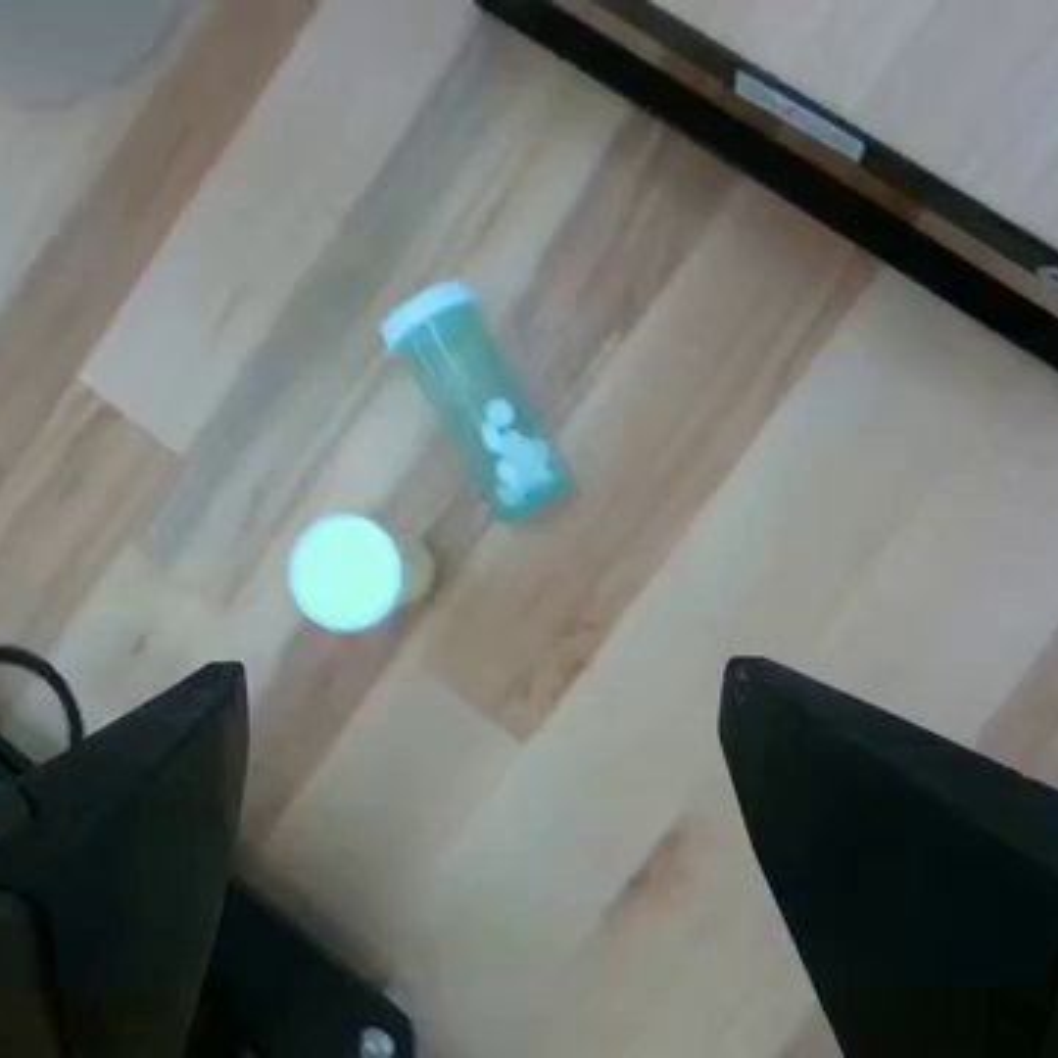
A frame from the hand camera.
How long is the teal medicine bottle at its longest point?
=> 7 centimetres.
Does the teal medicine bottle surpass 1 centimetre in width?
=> Yes.
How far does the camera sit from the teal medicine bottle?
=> 26 centimetres.
